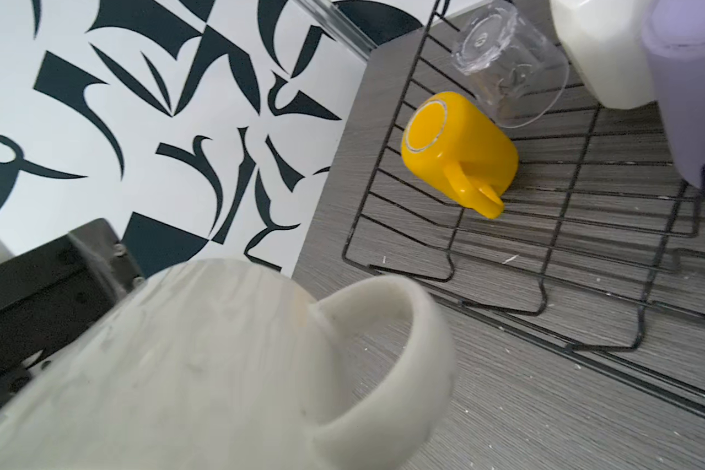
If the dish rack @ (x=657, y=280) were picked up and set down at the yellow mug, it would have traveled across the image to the left.
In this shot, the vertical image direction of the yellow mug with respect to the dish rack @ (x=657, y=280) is up.
